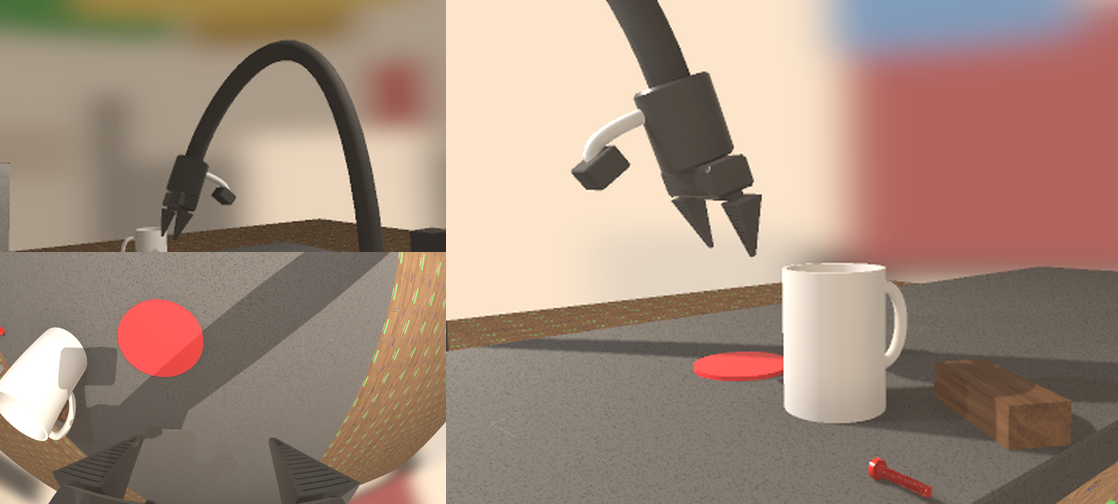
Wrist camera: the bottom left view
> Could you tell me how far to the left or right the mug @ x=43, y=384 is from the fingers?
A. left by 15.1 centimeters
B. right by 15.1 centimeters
A. left by 15.1 centimeters
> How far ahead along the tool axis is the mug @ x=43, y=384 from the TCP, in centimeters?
1.4 centimeters
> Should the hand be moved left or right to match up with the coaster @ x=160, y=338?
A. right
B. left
B. left
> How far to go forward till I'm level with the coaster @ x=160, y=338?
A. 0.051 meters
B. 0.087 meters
B. 0.087 meters
